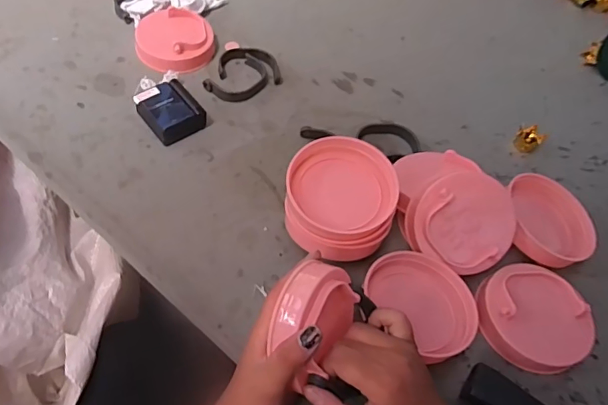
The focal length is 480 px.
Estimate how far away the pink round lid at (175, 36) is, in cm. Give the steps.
Opposite edges: (134, 40), (216, 40)
Actual size ≈ 10.0 cm
Size in the image = 216 - 134 = 82 px
Depth = focal length * actual size / size in the image = 480 * 10.0 / 82 = 58.5 cm
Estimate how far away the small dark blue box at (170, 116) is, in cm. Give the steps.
Opposite edges: (143, 80), (190, 136)
Actual size ≈ 8.1 cm
Size in the image = sqrt((190 - 143)^2 + (136 - 80)^2) = 73 px
Depth = focal length * actual size / size in the image = 480 * 8.1 / 73 = 53.3 cm
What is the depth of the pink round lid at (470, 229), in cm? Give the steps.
Opposite edges: (463, 169), (463, 276)
Actual size ≈ 9.9 cm
Size in the image = 276 - 169 = 107 px
Depth = focal length * actual size / size in the image = 480 * 9.9 / 107 = 44.4 cm
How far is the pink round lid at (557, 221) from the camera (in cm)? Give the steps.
Opposite edges: (552, 179), (552, 269)
Actual size ≈ 8.9 cm
Size in the image = 269 - 179 = 90 px
Depth = focal length * actual size / size in the image = 480 * 8.9 / 90 = 47.5 cm
